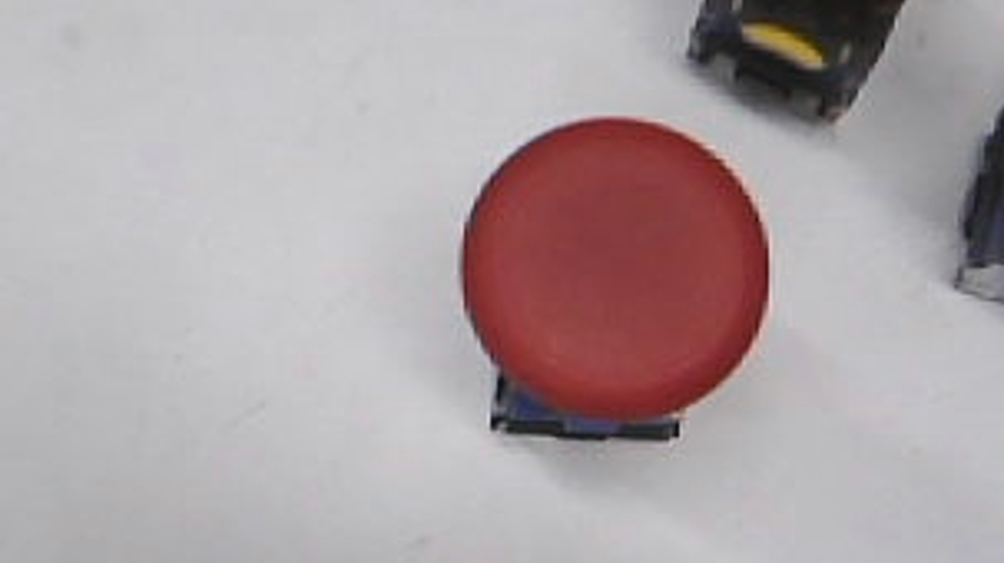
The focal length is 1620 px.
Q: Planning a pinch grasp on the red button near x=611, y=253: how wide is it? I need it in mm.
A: 37 millimeters
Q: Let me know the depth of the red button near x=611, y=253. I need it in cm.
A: 19.7 centimeters
